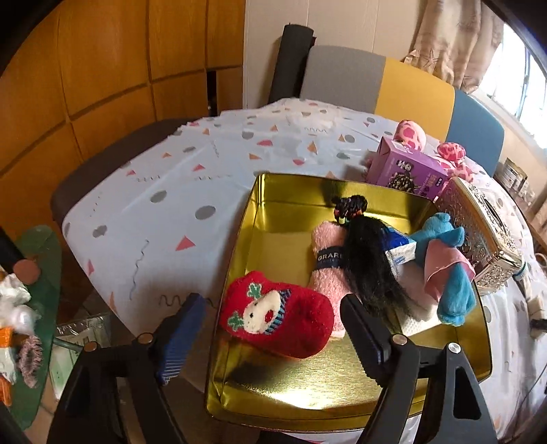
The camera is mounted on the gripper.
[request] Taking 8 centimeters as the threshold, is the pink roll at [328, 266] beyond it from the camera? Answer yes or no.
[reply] Yes
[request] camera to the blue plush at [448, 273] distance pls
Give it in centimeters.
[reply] 14.4 centimeters
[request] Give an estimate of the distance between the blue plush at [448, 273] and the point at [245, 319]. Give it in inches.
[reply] 7.4 inches
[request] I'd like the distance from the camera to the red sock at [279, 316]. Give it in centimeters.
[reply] 15.2 centimeters
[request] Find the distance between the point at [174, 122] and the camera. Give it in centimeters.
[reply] 59.9 centimeters
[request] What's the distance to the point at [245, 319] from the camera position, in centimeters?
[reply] 15.2 centimeters
